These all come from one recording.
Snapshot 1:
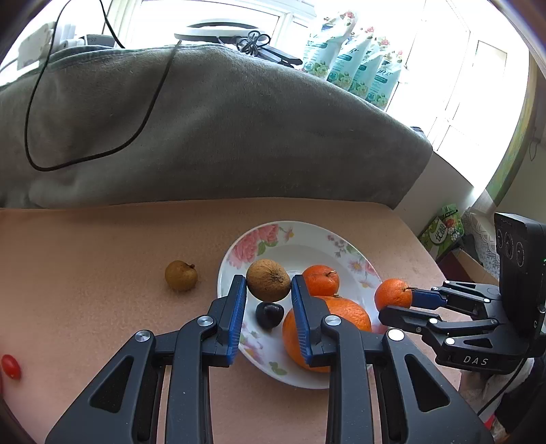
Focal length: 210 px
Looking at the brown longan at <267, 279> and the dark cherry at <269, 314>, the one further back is the dark cherry.
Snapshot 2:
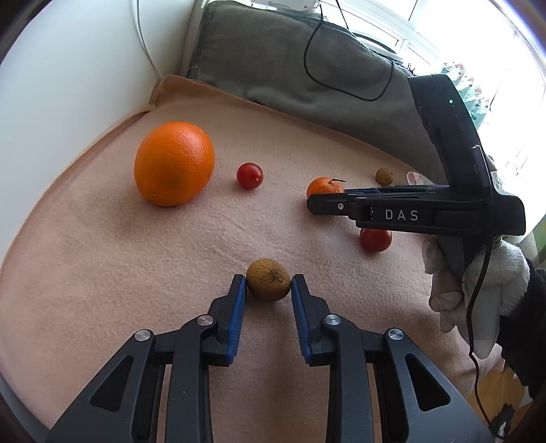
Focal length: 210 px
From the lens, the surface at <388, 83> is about 25.2 centimetres away.
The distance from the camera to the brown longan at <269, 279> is 11.3 centimetres.
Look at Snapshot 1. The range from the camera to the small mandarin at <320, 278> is 18.8 centimetres.
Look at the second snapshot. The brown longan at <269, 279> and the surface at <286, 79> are 32.6 centimetres apart.
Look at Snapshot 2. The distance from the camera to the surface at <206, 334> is 7.0 centimetres.
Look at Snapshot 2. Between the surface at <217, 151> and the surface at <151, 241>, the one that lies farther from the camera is the surface at <217, 151>.
